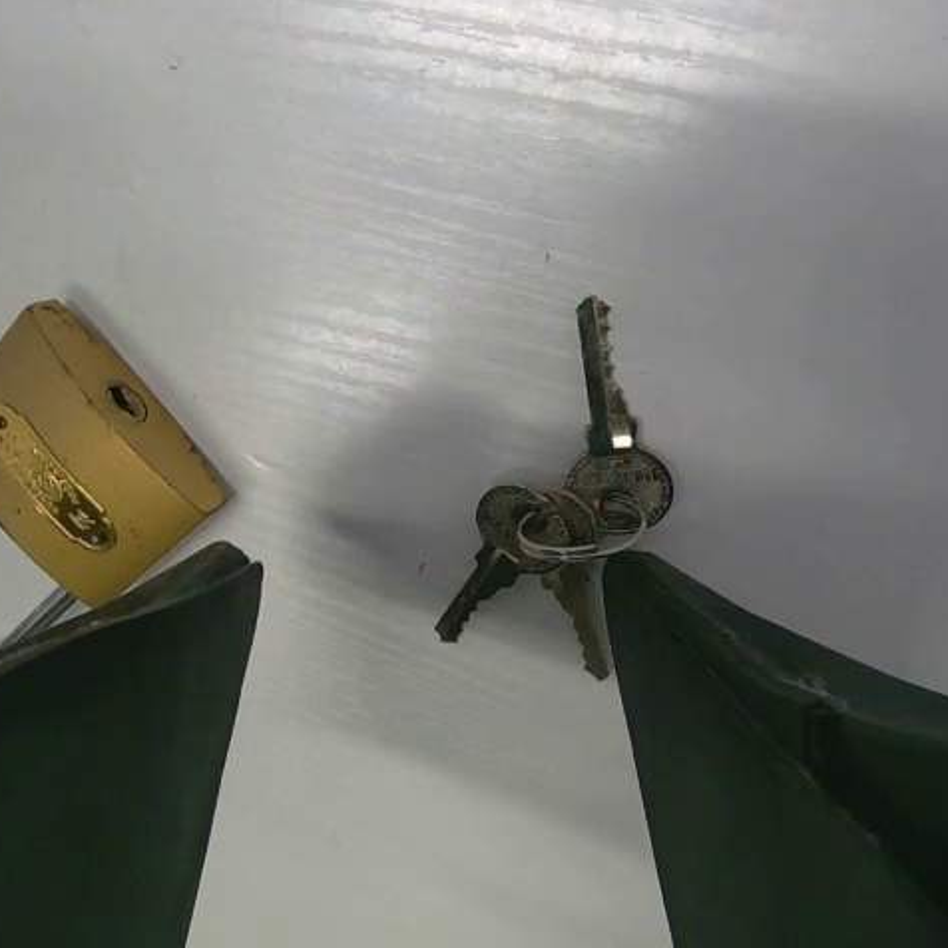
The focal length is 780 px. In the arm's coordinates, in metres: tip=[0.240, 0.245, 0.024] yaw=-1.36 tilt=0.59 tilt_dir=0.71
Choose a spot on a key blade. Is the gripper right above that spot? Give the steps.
Key blade: pixel (494, 574)
Going straight down, the gripper lands at: (449, 534)
Gap right in the image ≈ 0.011 m
Gap up in the image ≈ -0.006 m
Image right, in the arm's axes = (cos(yaw), sin(yaw)) = (cos(-1.36), sin(-1.36)) = (0.209, -0.978)
Image up, in the arm's axes = (-sin(yaw), cos(yaw)) = (0.978, 0.209)
Move = gap right × image right + gap up × image up = 0.011 × (0.209, -0.978) + (-0.006) × (0.978, 0.209) = (-0.004, -0.012) m
New position = tip + move = (0.240, 0.245) + (-0.004, -0.012) = (0.236, 0.233) m
Length of the move = √((-0.004)² + (-0.012)²) = 0.013 m
Lined up (within 0.02 m)? 0.013 < 0.02, so yes
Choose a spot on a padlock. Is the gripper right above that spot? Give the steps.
Padlock: pixel (56, 435)
Going straight down, the gripper lands at: (449, 534)
Gap right in the image ≈ -0.080 m
Gap up in the image ≈ 0.018 m
Image right, in the arm's axes = (cos(yaw), sin(yaw)) = (cos(-1.36), sin(-1.36)) = (0.209, -0.978)
Image up, in the arm's axes = (-sin(yaw), cos(yaw)) = (0.978, 0.209)
Move = gap right × image right + gap up × image up = -0.080 × (0.209, -0.978) + 0.018 × (0.978, 0.209) = (0.001, 0.082) m
New position = tip + move = (0.240, 0.245) + (0.001, 0.082) = (0.241, 0.327) m
Length of the move = √(0.001² + 0.082²) = 0.082 m
Lined up (within 0.02 m)? 0.082 ≥ 0.02, so no
